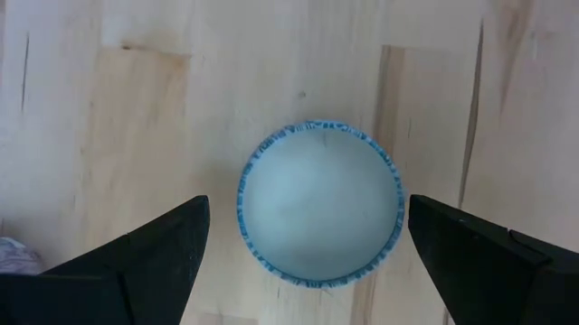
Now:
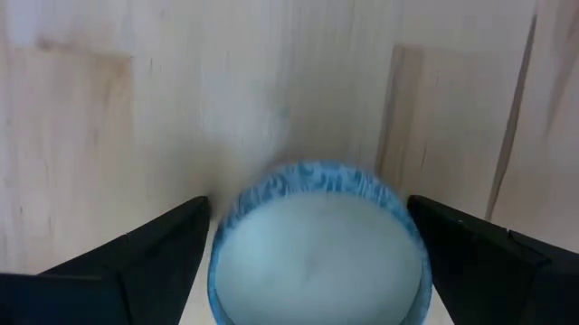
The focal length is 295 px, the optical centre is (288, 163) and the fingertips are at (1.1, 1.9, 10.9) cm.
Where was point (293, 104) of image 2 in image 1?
[309, 91]
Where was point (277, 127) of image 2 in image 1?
[296, 110]
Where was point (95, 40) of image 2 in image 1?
[164, 40]
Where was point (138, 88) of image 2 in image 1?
[192, 78]
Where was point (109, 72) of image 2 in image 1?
[170, 68]
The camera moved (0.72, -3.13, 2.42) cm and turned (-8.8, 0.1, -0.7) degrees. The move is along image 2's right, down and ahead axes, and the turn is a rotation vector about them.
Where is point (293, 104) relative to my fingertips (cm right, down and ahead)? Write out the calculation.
Same point in image 1: (309, 91)
Lens distortion: small
With the camera's turn undone = (309, 91) rotated by (8.8, -0.1, 0.7) degrees = (311, 41)
Parallax in y = 41 − 104 = -63 px
Pixels from centre = 41 − 163 = -122 px
Depth = (focal length × move down − pixels from centre × move ahead) ÷ parallax = (295 × (-3.13) − (-122) × 2.42) ÷ (-63) = (-923.35 − (-295.24)) ÷ (-63) = -628.11 ÷ (-63) = 10.0 cm
Right of the camera = (x − centre x) × depth ÷ focal length = (293 − 288) × 10.0 ÷ 295 = 0.2 cm
Down from the camera = (y − centre y) × depth ÷ focal length = (104 − 163) × 10.0 ÷ 295 = -2.0 cm
From the fingertips = (right, down, depth) − fingertips = (0.2, -2.0, 10.0) − (1.1, 1.9, 10.9) = (-0.9, -3.9, -0.9) cm
Is that point where the fingertips would close? no
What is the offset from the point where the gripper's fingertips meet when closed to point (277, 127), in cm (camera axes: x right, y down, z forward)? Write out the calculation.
Same point in image 1: (296, 110)
Lens distortion: small
With the camera's turn undone = (296, 110) rotated by (8.8, -0.1, 0.7) degrees = (297, 62)
Parallax in y = 62 − 127 = -65 px
Pixels from centre = 62 − 163 = -101 px
Depth = (focal length × move down − pixels from centre × move ahead) ÷ parallax = (295 × (-3.13) − (-101) × 2.42) ÷ (-65) = (-923.35 − (-244.42)) ÷ (-65) = -678.93 ÷ (-65) = 10.4 cm
Right of the camera = (x − centre x) × depth ÷ focal length = (277 − 288) × 10.4 ÷ 295 = -0.4 cm
Down from the camera = (y − centre y) × depth ÷ focal length = (127 − 163) × 10.4 ÷ 295 = -1.3 cm
From the fingertips = (right, down, depth) − fingertips = (-0.4, -1.3, 10.4) − (1.1, 1.9, 10.9) = (-1.5, -3.2, -0.5) cm
Is that point where the fingertips would close? no
